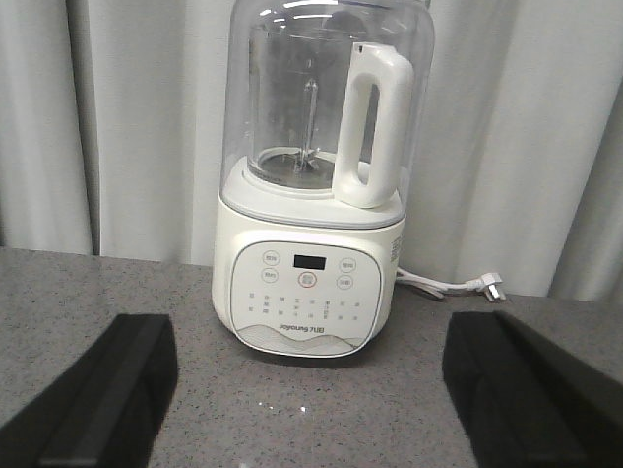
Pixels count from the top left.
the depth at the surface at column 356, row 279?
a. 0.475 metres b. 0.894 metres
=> a.
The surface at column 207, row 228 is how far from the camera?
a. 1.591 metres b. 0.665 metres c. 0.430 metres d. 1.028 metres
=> b.
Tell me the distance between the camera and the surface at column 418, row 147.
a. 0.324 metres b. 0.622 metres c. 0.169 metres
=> b.
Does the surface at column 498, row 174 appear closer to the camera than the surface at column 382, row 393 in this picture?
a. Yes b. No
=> b.
